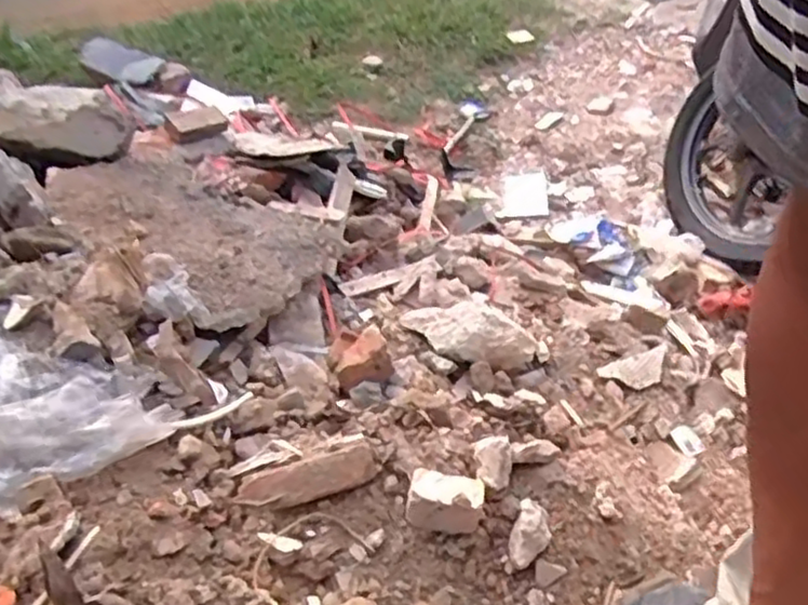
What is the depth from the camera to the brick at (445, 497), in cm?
87.3
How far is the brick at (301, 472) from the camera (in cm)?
86.1
